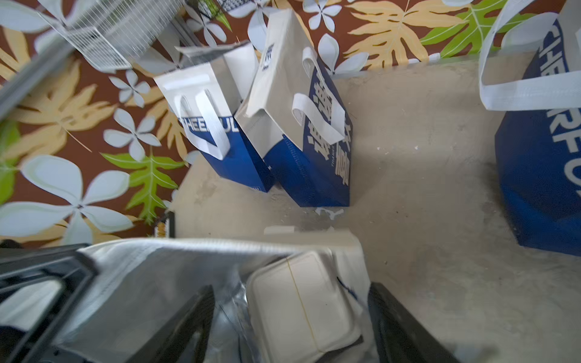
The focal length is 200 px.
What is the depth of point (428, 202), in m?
0.361
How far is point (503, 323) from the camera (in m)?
0.262
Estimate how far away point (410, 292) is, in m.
0.316
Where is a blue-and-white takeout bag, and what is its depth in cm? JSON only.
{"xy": [291, 116], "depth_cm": 26.5}
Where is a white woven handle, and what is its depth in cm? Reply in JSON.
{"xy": [501, 99], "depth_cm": 20.9}
